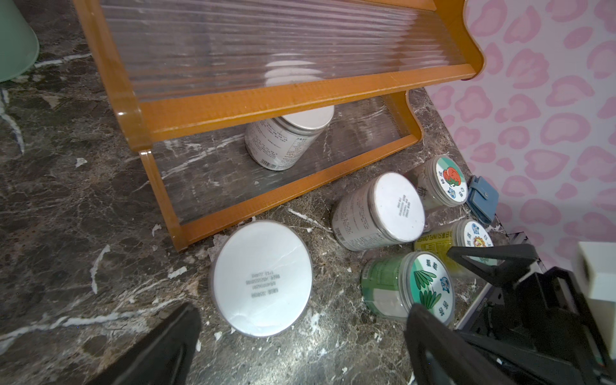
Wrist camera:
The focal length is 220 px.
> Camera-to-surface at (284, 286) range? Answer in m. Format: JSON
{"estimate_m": 0.180}
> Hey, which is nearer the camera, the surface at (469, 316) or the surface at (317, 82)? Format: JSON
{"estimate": "surface at (317, 82)"}
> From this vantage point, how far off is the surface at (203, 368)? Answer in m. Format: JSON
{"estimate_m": 0.219}
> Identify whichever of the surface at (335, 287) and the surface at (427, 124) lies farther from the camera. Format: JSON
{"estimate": "surface at (427, 124)"}
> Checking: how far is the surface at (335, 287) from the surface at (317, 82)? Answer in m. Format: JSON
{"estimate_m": 0.250}
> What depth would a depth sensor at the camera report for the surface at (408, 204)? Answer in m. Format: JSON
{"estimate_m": 0.277}
